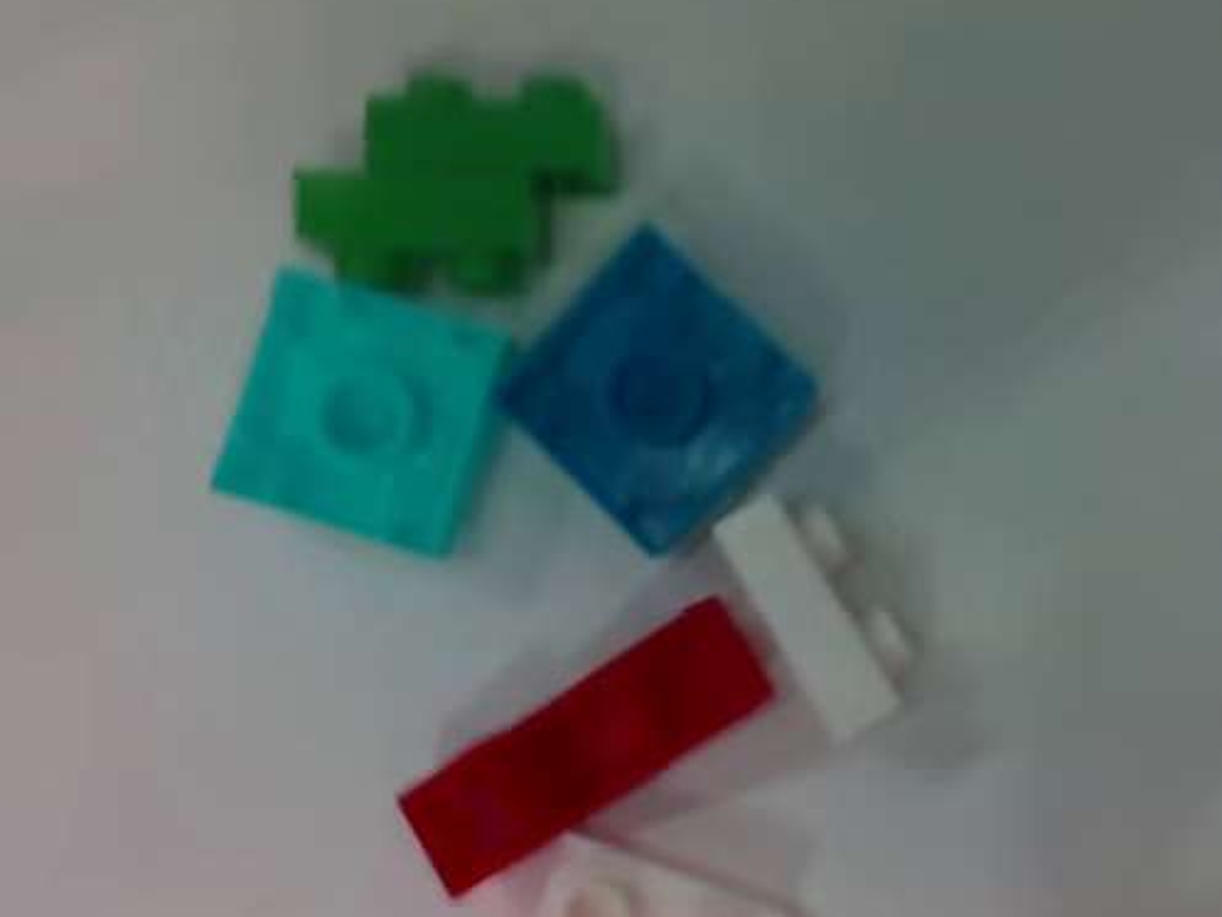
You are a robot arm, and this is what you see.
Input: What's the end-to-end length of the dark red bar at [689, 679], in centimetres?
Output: Roughly 4.8 cm.
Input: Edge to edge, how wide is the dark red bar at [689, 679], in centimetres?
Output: I'd estimate 1.4 cm.
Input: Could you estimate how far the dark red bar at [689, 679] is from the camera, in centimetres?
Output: Close to 18.9 cm.
